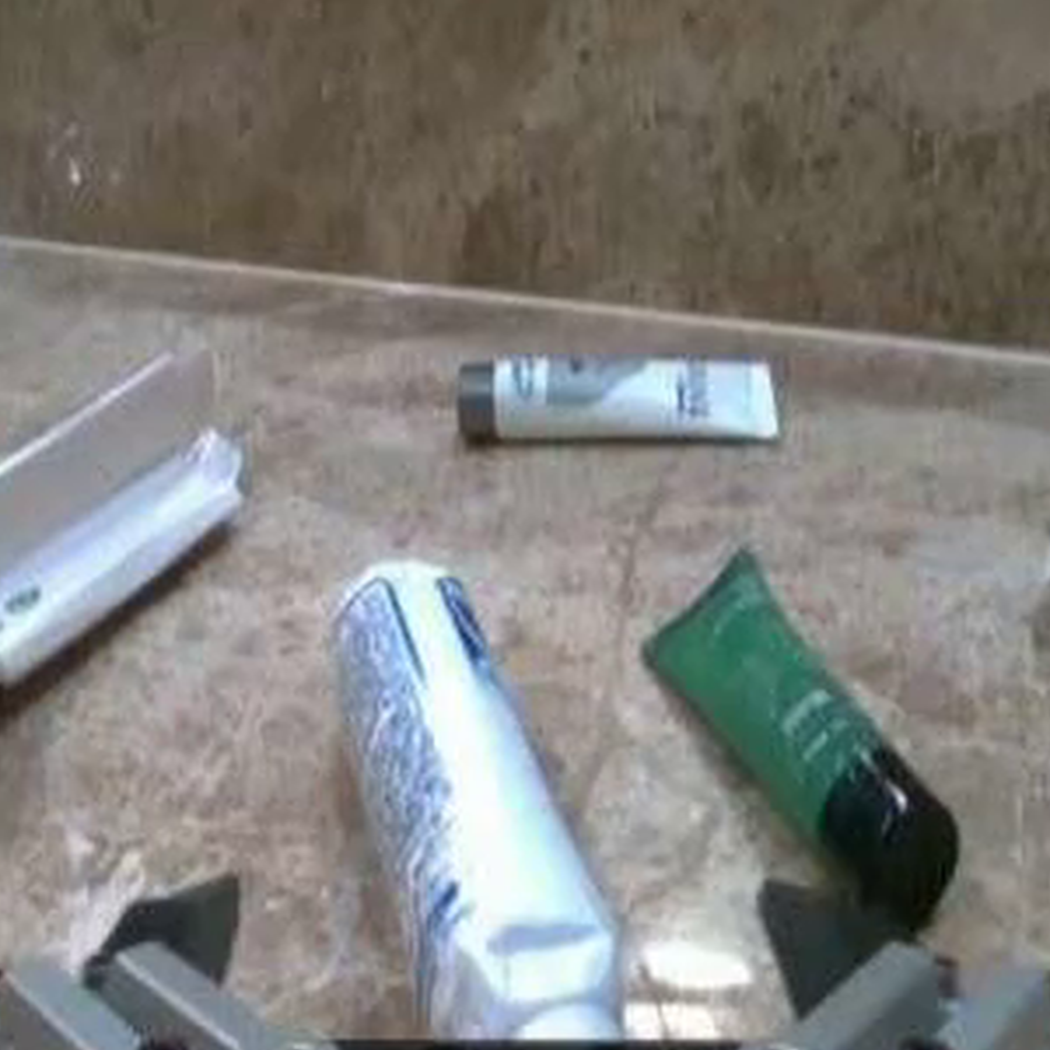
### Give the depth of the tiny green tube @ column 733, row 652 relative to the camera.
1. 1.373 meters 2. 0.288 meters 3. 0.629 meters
2.

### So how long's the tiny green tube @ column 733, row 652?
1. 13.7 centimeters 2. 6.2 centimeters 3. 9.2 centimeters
3.

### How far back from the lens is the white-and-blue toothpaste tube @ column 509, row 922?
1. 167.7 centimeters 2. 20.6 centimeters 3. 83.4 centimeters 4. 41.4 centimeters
2.

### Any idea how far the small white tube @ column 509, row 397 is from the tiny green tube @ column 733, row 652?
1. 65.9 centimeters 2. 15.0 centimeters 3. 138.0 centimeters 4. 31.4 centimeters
2.

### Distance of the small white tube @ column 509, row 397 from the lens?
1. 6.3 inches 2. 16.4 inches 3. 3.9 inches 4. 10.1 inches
2.

